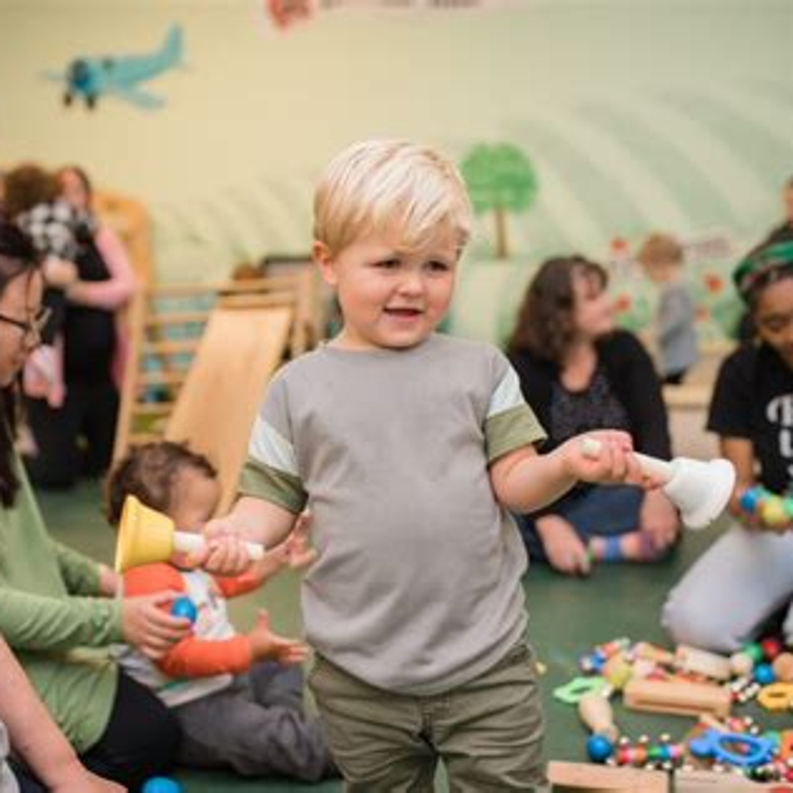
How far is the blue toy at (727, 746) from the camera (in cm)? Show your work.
Edge pixels: (689, 741), (774, 755)
Actual size ~ 16.7 cm
Apparent size = sqrt((774 - 689)**2 + (755 - 741)**2) = 86 px
Focal length ~ 1150 px
Distance = focal length * actual size / apparent size = 1150 * 16.7 / 86 = 223.3 cm
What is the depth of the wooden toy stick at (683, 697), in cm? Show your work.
Edge pixels: (622, 692), (732, 702)
Actual size ~ 23.8 cm
Apparent size = sqrt((732 - 622)**2 + (702 - 692)**2) = 110 px
Distance = focal length * actual size / apparent size = 1150 * 23.8 / 110 = 248.8 cm
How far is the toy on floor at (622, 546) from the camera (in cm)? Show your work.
Edge pixels: (588, 549), (664, 550)
Actual size ~ 23.1 cm
Apparent size = sqrt((664 - 588)**2 + (550 - 549)**2) = 76 px
Distance = focal length * actual size / apparent size = 1150 * 23.1 / 76 = 349.5 cm
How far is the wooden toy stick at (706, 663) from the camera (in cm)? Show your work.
Edge pixels: (674, 656), (731, 672)
Actual size ~ 13.7 cm
Apparent size = sqrt((731 - 674)**2 + (672 - 656)**2) = 59 px
Distance = focal length * actual size / apparent size = 1150 * 13.7 / 59 = 267.0 cm
